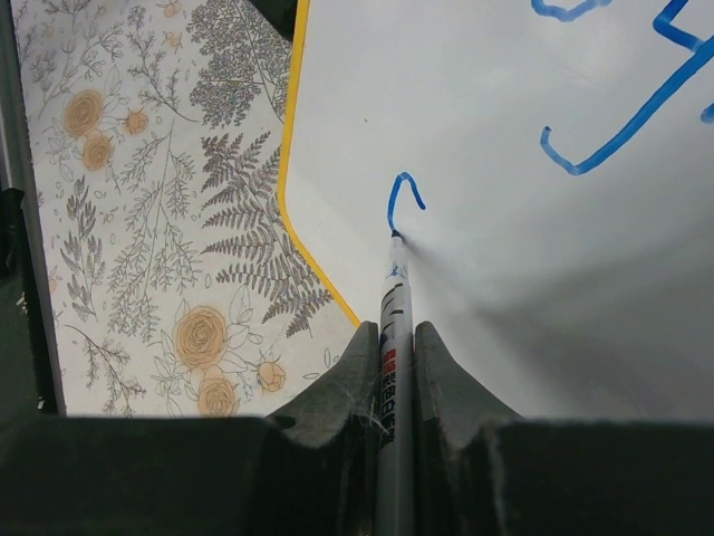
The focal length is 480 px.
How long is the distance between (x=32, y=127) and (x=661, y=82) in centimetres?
46.1

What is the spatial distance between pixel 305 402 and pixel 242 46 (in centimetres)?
32.8

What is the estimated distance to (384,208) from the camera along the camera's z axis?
18.9 cm

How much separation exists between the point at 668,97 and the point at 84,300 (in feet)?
1.21

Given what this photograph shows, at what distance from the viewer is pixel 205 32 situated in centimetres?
36.6

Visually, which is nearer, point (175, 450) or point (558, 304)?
point (175, 450)

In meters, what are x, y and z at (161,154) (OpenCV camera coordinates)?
(-0.138, -0.081, 0.357)

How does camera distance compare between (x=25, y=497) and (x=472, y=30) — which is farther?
(x=472, y=30)

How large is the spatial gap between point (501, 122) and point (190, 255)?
9.87 inches

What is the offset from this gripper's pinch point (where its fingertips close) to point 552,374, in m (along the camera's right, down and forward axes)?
(0.051, 0.015, 0.003)

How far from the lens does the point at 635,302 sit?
0.391 feet

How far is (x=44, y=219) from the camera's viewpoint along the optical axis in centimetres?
38.6

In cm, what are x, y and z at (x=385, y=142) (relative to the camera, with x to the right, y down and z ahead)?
(1.1, -4.5, 17.3)

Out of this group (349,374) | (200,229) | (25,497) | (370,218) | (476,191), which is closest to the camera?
(25,497)

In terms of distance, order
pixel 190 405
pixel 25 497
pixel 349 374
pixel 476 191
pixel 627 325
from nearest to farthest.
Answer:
pixel 25 497 → pixel 349 374 → pixel 627 325 → pixel 476 191 → pixel 190 405

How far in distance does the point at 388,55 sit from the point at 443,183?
1.75 inches

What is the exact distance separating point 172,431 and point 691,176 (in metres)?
0.11

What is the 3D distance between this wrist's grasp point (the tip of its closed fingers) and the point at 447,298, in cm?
4.0

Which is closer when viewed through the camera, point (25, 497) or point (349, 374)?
point (25, 497)

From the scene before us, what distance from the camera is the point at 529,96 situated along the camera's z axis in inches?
4.73

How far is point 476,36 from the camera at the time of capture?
12.5 centimetres

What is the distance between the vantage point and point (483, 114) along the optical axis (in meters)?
0.13

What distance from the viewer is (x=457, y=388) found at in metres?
0.09

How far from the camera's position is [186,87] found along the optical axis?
1.185 feet

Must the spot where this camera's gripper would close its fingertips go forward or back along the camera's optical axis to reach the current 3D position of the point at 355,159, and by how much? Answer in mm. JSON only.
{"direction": "forward", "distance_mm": 43}

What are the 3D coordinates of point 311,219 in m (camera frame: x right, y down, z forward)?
(-0.022, -0.024, 0.240)

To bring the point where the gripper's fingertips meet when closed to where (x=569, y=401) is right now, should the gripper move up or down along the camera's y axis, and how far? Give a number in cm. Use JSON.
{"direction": "down", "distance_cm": 2.3}
